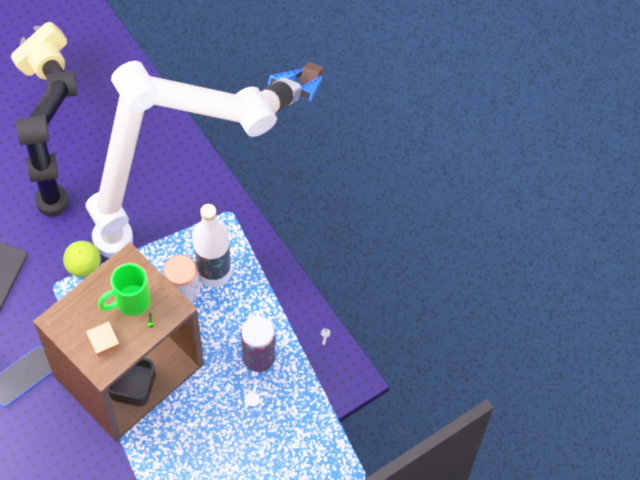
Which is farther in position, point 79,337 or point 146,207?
point 146,207

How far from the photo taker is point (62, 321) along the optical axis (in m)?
3.12

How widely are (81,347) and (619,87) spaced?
228.2 centimetres

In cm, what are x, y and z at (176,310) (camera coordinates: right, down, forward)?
(-28.1, 13.8, 313.1)

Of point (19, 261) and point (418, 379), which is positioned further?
point (418, 379)

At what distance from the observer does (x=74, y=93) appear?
3.47 meters

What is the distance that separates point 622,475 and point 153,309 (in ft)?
5.55

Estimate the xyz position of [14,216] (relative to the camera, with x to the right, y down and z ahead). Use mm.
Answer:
(-680, -52, 3557)

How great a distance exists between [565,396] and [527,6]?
49.99 inches

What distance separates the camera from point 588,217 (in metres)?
4.61

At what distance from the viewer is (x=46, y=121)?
3315mm

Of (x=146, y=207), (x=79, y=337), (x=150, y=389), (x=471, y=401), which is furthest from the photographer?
(x=471, y=401)

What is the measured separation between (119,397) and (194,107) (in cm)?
66.3

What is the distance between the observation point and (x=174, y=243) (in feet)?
11.59

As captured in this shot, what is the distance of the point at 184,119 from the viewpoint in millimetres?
3672

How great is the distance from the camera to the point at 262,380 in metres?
3.40

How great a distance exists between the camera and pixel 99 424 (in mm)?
3349
